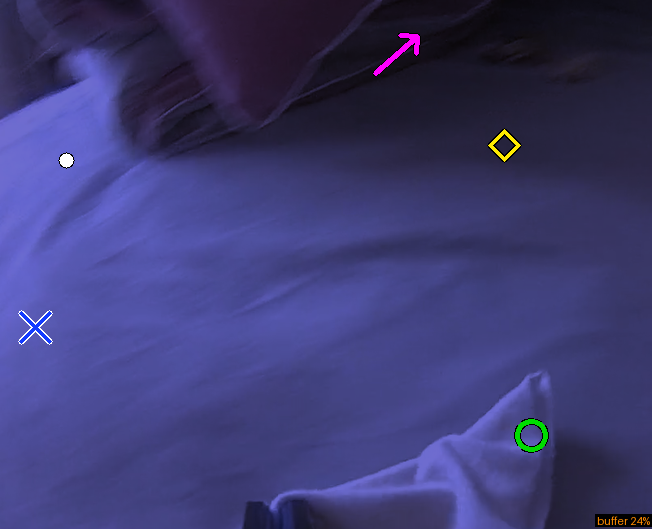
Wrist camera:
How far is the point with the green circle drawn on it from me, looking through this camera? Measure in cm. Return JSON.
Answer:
{"value_cm": 16.6}
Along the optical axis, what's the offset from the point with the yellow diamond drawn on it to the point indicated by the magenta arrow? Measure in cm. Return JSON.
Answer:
{"value_cm": 18.7}
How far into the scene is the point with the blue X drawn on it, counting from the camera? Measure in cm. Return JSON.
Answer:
{"value_cm": 32.2}
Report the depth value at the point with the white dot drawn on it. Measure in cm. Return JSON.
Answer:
{"value_cm": 59.8}
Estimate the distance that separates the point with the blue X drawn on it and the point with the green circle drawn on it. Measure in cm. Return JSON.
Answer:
{"value_cm": 27.7}
